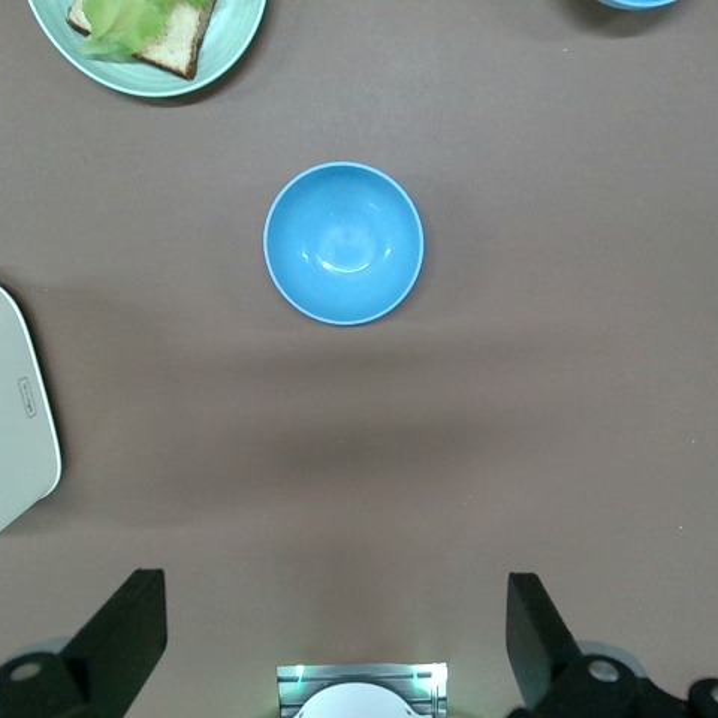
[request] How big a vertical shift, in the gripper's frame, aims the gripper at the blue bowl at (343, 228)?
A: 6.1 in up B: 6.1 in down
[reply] A
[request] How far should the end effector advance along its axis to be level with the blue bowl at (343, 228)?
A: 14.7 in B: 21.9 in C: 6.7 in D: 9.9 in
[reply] A
